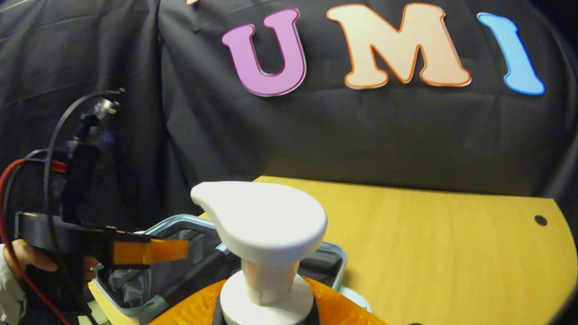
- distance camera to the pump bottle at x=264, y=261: 6.7 cm.
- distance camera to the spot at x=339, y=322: 8.0 cm.
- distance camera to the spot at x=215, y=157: 93.1 cm.
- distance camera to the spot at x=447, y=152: 55.4 cm.
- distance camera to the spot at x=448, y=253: 36.4 cm.
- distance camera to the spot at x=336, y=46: 57.4 cm.
